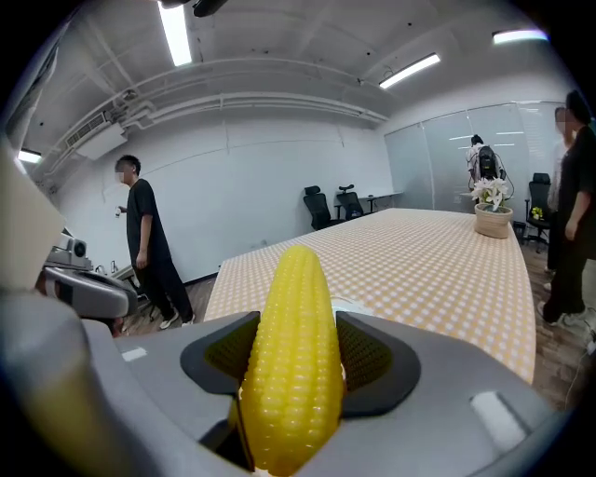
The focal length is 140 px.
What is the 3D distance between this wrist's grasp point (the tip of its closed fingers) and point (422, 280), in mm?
282

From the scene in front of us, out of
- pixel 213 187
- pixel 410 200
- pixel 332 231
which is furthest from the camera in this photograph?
pixel 410 200

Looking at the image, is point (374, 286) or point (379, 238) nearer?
point (374, 286)

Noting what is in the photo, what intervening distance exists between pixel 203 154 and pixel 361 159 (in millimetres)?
3379

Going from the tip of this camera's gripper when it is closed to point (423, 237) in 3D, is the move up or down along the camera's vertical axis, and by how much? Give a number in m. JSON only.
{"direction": "up", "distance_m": 0.059}

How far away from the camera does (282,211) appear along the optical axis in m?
2.53

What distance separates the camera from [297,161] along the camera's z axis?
247.9cm

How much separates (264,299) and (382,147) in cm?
454.6

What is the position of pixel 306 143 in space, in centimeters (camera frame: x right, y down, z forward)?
(17.4, -191.0, 247.8)

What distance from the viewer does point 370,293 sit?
23.8cm

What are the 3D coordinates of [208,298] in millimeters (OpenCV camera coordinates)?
(-1226, 815, 1642)

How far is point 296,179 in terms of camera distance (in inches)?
99.53

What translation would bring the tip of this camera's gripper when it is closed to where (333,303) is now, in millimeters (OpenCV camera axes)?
(69, 59, 122)

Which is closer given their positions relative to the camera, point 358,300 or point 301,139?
point 358,300

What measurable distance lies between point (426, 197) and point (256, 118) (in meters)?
3.96

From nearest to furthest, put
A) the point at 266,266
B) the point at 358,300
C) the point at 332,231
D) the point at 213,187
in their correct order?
the point at 358,300, the point at 266,266, the point at 332,231, the point at 213,187

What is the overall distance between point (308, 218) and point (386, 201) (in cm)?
226.2

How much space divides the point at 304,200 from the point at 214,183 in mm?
1598

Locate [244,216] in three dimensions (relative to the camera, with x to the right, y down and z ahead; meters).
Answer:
(-0.918, -0.381, 2.301)

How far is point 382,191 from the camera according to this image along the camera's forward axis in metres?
3.22

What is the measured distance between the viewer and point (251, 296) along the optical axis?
31.0 cm

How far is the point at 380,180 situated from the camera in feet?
10.41

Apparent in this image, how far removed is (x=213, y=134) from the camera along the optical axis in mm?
1862

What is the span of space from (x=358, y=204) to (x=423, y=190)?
171.5 centimetres

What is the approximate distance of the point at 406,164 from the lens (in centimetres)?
271.6

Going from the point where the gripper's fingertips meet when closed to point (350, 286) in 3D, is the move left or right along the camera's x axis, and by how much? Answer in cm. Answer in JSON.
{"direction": "right", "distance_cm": 11.7}

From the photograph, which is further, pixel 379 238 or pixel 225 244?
pixel 225 244
